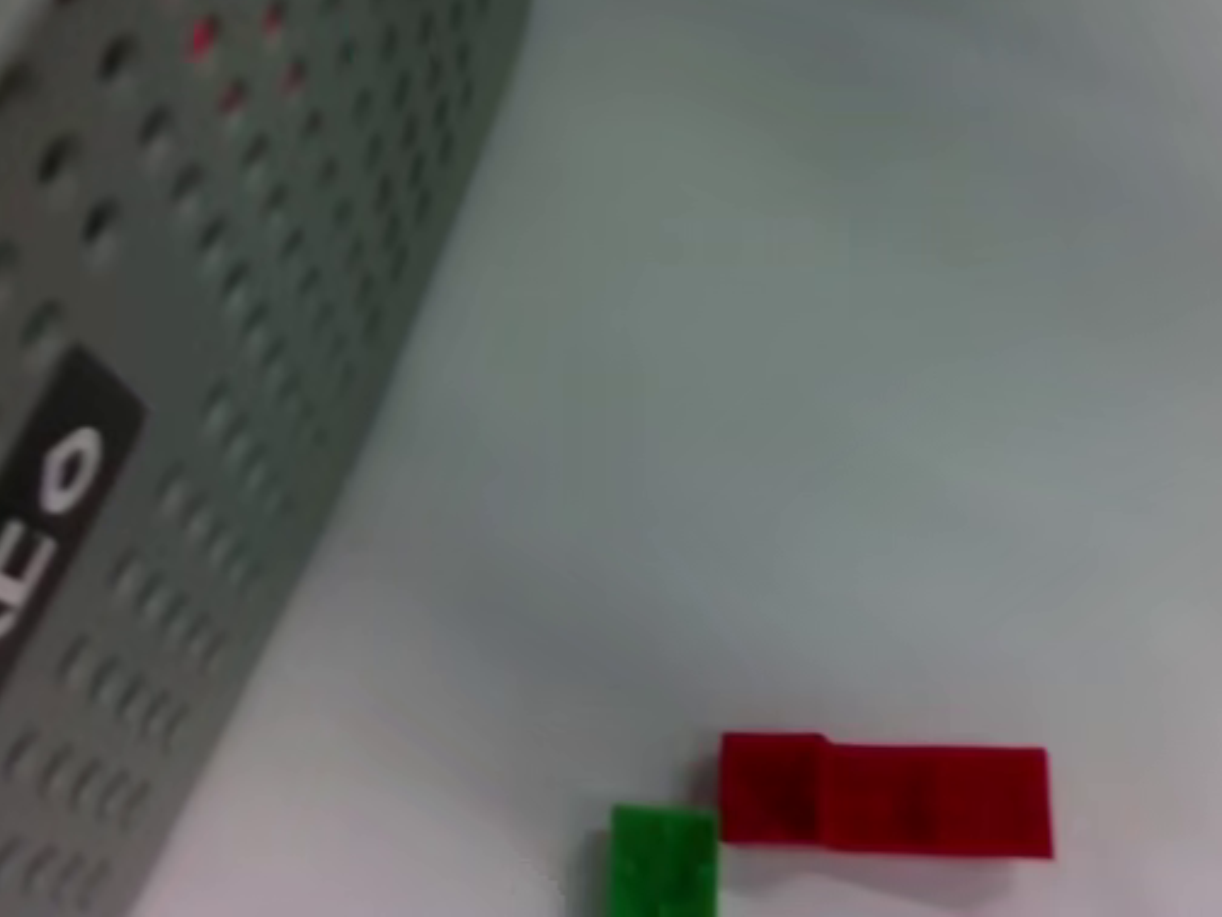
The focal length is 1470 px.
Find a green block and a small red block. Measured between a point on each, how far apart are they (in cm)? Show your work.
Green block: pixel (663, 845), depth ≈ 21.5 cm
Small red block: pixel (769, 772), depth ≈ 22.1 cm
Gap across the image ≈ 1.8 cm
Depth gap = 22.1 − 21.5 = 0.6 cm
Total distance = √(gap across the image² + depth gap²) = √(1.8² + 0.6²) = 1.9 cm
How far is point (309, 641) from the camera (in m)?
0.233
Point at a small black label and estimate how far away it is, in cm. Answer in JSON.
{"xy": [25, 534], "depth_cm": 13.3}
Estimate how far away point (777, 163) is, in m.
0.270
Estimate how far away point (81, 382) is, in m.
0.133
